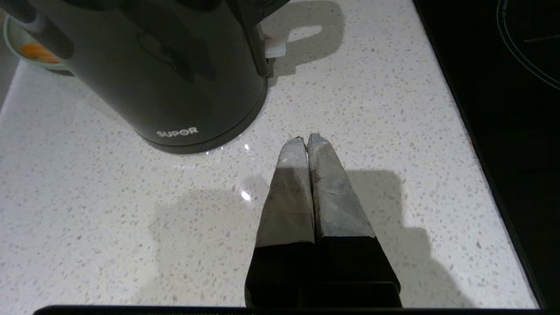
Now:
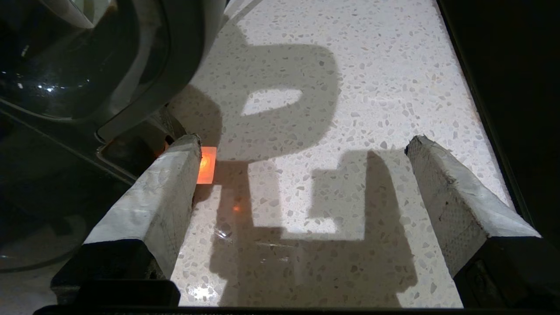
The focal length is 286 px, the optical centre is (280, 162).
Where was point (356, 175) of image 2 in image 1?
[358, 65]
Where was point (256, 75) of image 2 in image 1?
[293, 19]
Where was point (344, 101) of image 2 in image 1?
[348, 29]
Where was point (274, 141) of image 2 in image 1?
[310, 53]
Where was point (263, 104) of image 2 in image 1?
[300, 34]
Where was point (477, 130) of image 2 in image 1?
[424, 38]
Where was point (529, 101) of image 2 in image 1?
[452, 21]
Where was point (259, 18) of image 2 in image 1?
out of view
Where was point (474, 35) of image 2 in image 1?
out of view
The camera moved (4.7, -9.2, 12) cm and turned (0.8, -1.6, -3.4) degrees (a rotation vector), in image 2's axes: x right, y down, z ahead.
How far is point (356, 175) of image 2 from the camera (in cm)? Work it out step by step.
In image 1: (358, 65)
Lens distortion: small
With the camera's turn undone = (358, 65) rotated by (-0.8, 1.6, 3.4) degrees = (372, 74)
Parallax in y = 74 - 175 = -101 px
Pixels from centre = 74 - 162 = -88 px
Depth = (focal length * move down - pixels from centre * move ahead) / parallax = (286 * (-9.2) - (-88) * 12) / (-101) = (-2631.2 - (-1056)) / (-101) = -1575.2 / (-101) = 15.6 cm
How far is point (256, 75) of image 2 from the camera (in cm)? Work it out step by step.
In image 1: (293, 19)
Lens distortion: small
With the camera's turn undone = (293, 19) rotated by (-0.8, 1.6, 3.4) degrees = (309, 25)
Parallax in x = 309 - 256 = 53 px
Pixels from centre = 309 - 280 = 29 px
Depth = (focal length * move right - pixels from centre * move ahead) / parallax = (286 * 4.7 - 29 * 12) / 53 = (1344.2 - 348) / 53 = 996.2 / 53 = 18.8 cm
